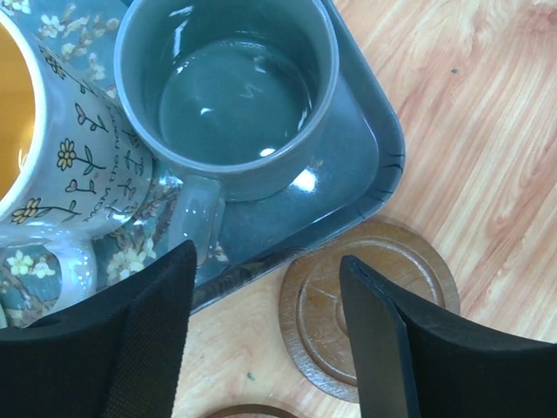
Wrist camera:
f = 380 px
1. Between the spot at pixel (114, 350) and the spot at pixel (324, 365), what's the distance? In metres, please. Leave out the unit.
0.177
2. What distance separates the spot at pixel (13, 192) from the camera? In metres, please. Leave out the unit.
0.110
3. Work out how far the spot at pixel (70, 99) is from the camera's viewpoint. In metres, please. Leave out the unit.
0.130
